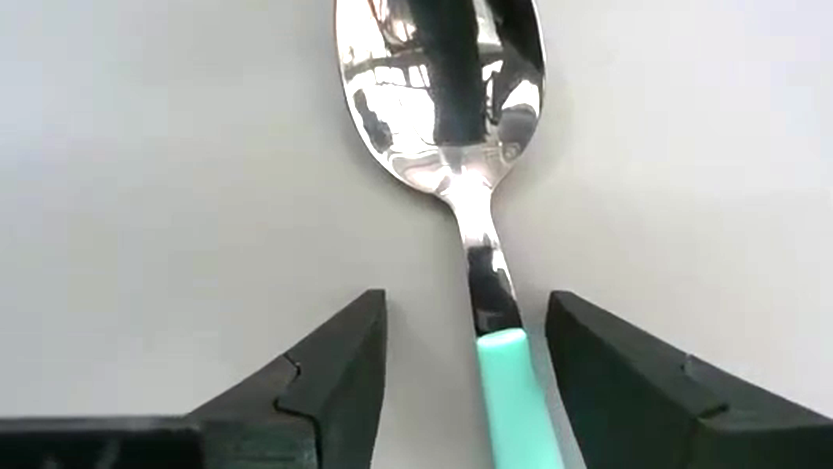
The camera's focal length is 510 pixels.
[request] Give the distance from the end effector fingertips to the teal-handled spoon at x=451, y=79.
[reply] Roughly 5 cm.
